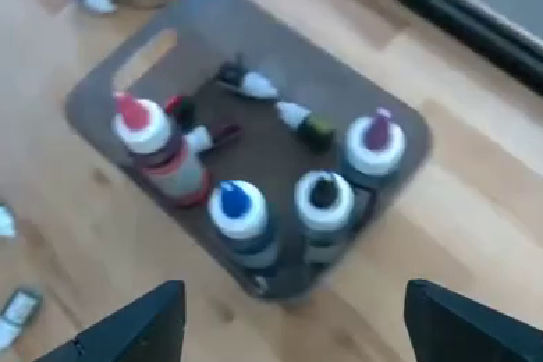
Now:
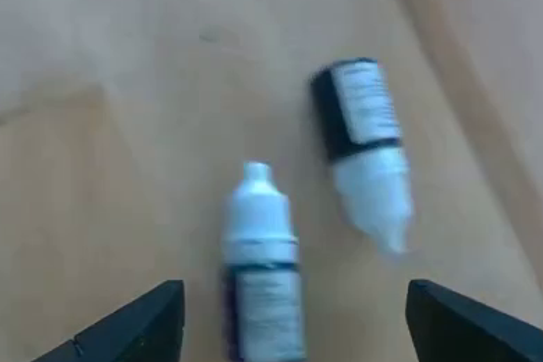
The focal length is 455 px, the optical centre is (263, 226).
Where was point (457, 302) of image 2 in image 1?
on the gripper
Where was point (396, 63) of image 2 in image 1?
out of view
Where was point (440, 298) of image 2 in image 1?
on the gripper
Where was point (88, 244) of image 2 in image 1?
out of view
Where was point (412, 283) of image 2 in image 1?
on the gripper
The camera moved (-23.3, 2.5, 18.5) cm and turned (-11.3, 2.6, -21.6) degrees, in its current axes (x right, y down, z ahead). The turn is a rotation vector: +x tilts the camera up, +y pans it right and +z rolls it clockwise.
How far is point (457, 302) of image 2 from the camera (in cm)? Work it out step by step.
Same point in image 1: it moves with the camera, so can't triangulate
Depth by eye: about 9.3 cm
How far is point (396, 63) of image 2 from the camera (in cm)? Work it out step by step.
Same point in image 1: out of view, so can't triangulate
Depth by eye: about 12.7 cm
